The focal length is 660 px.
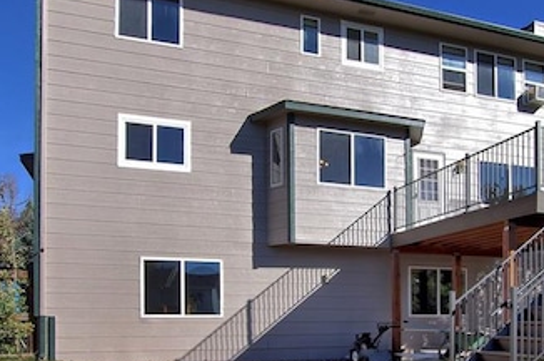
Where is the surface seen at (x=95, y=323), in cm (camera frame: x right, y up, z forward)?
(-314, -257, 1213)

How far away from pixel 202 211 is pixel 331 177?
267 cm

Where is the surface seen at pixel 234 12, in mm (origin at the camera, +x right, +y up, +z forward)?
(-745, 3435, 13806)

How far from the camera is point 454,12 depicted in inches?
591

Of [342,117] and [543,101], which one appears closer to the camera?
[342,117]

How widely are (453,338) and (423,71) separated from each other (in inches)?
332

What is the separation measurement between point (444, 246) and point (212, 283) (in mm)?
4906

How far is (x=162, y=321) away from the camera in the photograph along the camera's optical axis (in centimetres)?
1259

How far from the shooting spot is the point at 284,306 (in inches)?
532

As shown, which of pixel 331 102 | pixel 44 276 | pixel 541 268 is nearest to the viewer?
pixel 541 268

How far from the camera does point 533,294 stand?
8580 millimetres

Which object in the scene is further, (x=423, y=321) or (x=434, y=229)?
(x=423, y=321)

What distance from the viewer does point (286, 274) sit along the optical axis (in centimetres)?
1357

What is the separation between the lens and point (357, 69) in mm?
14681

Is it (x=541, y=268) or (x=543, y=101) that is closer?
(x=541, y=268)

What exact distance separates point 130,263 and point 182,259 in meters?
0.97

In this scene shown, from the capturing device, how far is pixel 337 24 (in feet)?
48.0

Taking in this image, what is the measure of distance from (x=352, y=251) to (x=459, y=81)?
510cm

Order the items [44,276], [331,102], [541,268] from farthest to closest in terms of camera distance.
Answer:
[331,102]
[44,276]
[541,268]

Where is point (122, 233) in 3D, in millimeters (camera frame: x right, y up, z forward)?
(-2733, -976, 12480)

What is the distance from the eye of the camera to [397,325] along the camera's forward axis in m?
13.4

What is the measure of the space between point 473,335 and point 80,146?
7.65 meters

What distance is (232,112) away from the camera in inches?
533
